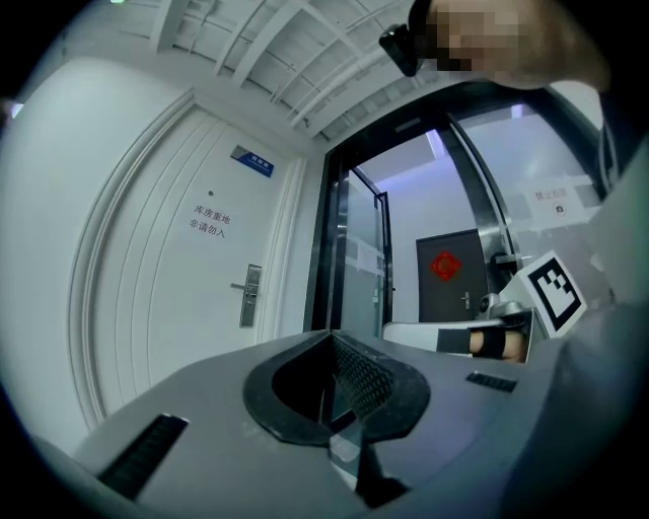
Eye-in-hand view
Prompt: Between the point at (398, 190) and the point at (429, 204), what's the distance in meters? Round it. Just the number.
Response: 1.0

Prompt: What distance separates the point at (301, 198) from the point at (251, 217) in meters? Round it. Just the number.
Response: 0.4

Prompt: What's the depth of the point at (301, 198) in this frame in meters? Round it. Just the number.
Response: 1.1

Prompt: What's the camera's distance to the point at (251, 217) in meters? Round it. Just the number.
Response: 0.8

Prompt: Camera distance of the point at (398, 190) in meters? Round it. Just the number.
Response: 3.9

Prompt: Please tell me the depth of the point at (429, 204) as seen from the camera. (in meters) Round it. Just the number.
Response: 3.3

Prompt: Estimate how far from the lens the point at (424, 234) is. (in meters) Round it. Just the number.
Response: 3.2

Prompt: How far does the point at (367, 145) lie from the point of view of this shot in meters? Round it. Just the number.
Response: 1.3

